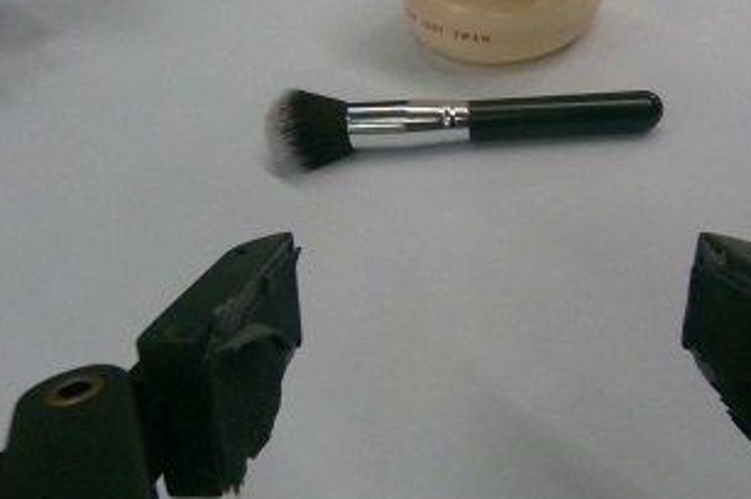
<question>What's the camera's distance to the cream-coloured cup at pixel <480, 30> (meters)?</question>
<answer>Maybe 0.244 m.</answer>
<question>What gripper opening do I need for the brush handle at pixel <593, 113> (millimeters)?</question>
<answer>About 17 mm across.</answer>
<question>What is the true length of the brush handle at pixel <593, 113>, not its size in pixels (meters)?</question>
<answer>Best guess, 0.078 m.</answer>
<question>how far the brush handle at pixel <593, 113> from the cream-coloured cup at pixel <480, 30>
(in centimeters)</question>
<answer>They're about 6.9 cm apart.</answer>
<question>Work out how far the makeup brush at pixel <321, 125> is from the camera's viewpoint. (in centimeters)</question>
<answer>Roughly 22.2 cm.</answer>
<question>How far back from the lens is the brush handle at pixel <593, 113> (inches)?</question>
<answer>Estimated at 8.5 in.</answer>
